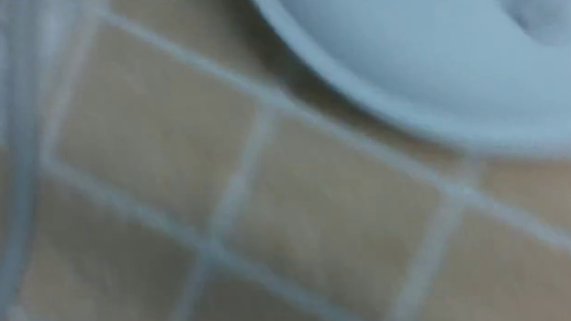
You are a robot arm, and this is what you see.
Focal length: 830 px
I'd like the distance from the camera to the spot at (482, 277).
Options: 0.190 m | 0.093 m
0.190 m
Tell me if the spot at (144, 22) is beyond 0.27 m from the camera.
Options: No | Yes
No
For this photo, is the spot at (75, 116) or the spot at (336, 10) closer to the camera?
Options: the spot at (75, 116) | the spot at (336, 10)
the spot at (336, 10)
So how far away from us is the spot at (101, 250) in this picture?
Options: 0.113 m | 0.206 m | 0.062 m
0.206 m
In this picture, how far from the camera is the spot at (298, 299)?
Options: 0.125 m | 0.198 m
0.198 m
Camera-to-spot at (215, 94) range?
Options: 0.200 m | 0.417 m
0.200 m
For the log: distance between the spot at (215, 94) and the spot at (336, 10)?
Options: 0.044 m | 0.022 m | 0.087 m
0.044 m
